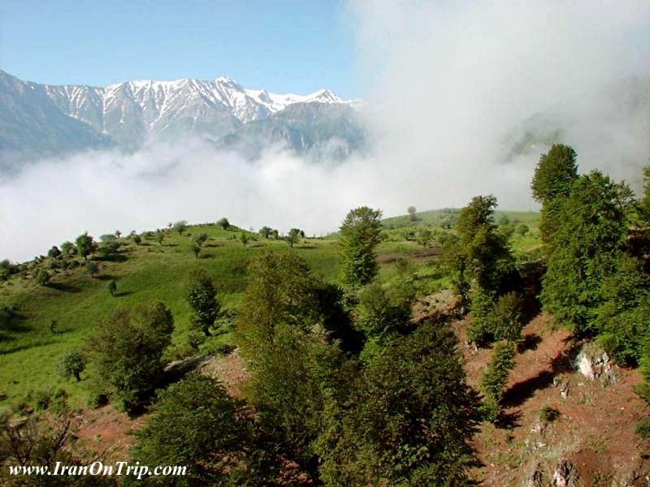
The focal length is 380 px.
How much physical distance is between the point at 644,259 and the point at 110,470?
156 feet

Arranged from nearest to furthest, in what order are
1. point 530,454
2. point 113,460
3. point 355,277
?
point 530,454 < point 113,460 < point 355,277

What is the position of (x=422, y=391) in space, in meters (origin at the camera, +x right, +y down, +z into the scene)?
(5.49, 8.38, 21.42)

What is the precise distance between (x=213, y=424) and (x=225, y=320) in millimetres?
46048

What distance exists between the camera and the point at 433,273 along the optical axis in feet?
207

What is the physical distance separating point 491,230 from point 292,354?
25.4m

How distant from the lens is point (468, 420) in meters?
22.7

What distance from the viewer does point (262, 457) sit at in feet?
78.1

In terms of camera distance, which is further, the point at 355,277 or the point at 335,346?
the point at 355,277

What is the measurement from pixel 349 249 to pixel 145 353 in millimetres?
28486

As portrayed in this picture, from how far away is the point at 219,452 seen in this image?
2373 cm

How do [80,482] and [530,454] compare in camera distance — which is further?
[530,454]

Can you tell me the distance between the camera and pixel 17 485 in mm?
18562

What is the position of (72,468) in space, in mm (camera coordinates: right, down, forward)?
(-13363, 11943, 20078)

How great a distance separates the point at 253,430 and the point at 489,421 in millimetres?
19223

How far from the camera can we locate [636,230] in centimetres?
4072

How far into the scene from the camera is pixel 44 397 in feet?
168

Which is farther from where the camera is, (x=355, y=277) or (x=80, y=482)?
(x=355, y=277)

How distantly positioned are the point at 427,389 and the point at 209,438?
1358 centimetres

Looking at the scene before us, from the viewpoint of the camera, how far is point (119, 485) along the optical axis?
22.5 meters

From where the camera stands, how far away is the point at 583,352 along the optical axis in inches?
1253

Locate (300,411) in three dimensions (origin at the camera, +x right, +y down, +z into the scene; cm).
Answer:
(-175, 1187, 2681)

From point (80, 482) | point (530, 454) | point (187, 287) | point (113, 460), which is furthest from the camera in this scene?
point (187, 287)
